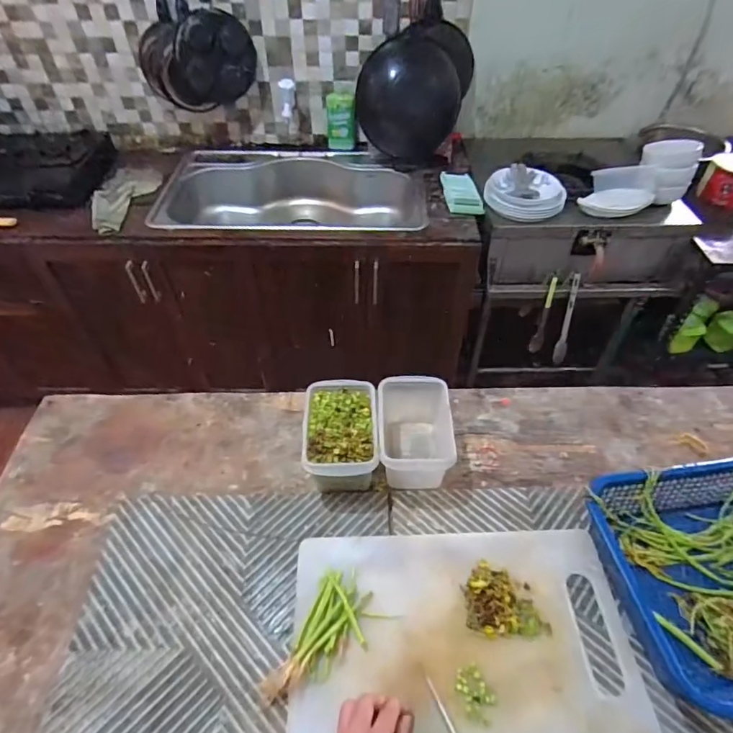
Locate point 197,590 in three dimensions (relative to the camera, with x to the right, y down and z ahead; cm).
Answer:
(-21.8, 28.9, 61.5)

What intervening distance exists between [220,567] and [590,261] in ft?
4.102

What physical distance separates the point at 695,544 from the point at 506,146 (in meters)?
1.453

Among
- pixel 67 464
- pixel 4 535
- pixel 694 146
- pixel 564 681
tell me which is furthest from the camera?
pixel 694 146

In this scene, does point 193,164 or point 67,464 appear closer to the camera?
point 67,464

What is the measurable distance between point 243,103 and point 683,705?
182.7 centimetres

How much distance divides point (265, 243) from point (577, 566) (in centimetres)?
121.5

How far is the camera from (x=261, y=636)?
58.2 cm

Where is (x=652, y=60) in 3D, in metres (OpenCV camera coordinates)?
(0.903, -0.967, 1.504)

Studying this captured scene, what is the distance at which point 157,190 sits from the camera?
1545 mm

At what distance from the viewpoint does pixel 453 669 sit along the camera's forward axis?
551 millimetres

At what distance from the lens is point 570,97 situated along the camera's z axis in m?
1.550

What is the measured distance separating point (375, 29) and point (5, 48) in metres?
1.185

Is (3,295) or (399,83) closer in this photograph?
(399,83)

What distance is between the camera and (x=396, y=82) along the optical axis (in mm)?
1466

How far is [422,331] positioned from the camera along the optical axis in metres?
1.523

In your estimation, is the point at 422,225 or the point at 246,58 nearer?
the point at 422,225

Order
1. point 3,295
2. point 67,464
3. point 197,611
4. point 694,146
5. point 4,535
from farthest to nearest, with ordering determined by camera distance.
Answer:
point 3,295, point 694,146, point 67,464, point 4,535, point 197,611

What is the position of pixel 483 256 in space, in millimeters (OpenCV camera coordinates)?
(342, -321, 1393)

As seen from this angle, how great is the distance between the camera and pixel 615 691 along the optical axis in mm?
533

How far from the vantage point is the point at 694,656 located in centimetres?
55.5

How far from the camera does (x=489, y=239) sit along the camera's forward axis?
1.362 m

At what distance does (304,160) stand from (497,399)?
1231mm
